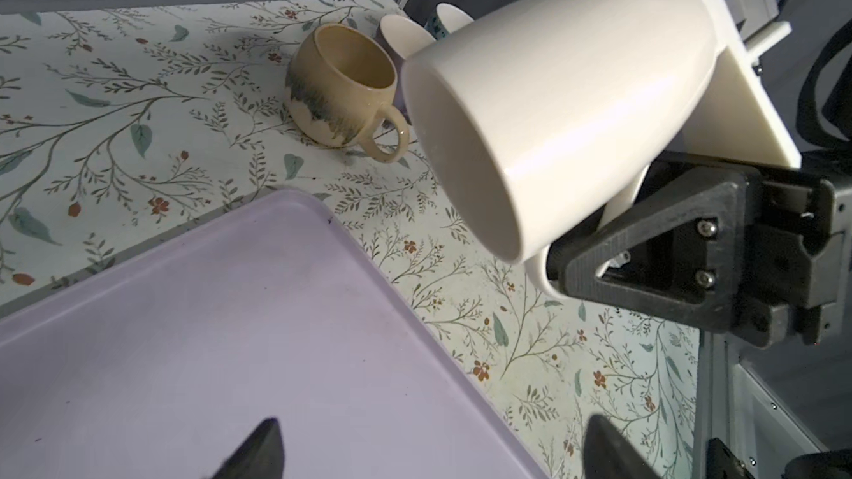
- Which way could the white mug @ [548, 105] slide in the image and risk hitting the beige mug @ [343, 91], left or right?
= left
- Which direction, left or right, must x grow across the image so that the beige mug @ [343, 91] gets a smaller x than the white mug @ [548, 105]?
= right
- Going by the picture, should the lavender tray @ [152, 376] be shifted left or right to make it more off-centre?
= left
